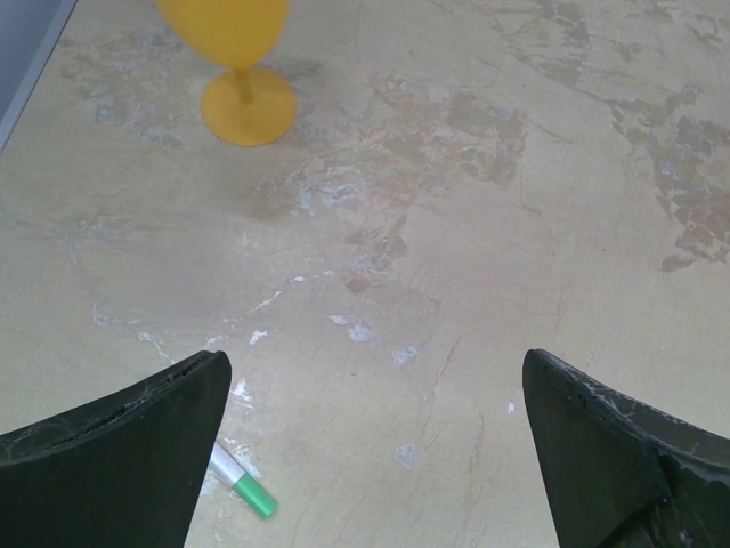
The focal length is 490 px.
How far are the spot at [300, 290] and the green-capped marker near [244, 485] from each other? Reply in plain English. Straight-line distance, the spot at [300, 290] to the green-capped marker near [244, 485]: 13.6 cm.
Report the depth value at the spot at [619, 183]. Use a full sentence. The spot at [619, 183] lies at roughly 41.7 cm from the camera.
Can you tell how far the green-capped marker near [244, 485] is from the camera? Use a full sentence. Measured from the camera, the green-capped marker near [244, 485] is 31.7 cm away.
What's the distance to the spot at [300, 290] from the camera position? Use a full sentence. The spot at [300, 290] lies at roughly 36.7 cm from the camera.
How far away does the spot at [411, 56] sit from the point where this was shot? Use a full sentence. The spot at [411, 56] is at a depth of 43.7 cm.
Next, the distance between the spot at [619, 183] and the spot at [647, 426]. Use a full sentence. The segment joining the spot at [619, 183] and the spot at [647, 426] has a length of 39.2 cm.
